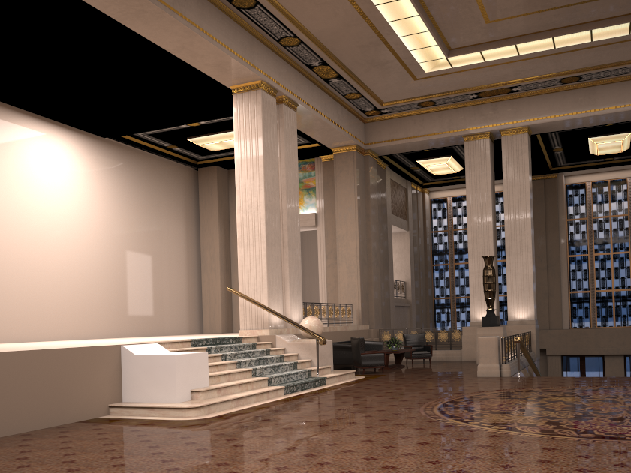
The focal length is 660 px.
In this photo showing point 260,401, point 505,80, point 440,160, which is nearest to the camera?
point 260,401

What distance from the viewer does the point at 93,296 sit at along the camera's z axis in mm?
17096

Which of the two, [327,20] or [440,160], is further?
[440,160]

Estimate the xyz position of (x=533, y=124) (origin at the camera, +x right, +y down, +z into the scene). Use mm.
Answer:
(5848, -2991, 18261)

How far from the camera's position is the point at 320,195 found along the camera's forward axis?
20.8m

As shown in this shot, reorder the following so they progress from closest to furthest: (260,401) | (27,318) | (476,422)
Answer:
(476,422) → (260,401) → (27,318)

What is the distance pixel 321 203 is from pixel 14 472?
15930 millimetres

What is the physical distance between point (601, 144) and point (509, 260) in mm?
5195

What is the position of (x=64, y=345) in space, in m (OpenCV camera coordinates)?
(-3.70, 1.61, 9.60)

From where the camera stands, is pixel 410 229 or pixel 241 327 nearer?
pixel 241 327

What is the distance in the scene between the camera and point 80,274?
55.0ft

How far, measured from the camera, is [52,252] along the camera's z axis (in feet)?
52.5

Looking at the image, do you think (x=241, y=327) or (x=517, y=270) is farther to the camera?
(x=517, y=270)

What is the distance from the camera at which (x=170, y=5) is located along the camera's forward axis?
11476mm

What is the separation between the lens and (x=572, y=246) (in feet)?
80.4

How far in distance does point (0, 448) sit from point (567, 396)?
7.51 metres

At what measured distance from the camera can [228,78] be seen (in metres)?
14.3

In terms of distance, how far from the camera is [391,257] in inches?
872

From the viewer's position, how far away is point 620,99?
17443mm

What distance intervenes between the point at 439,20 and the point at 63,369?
1050 cm

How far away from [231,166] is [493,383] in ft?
41.5

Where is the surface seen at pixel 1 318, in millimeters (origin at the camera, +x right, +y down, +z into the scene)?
(-6906, 1796, 14442)

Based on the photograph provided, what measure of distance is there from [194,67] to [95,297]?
6.90m
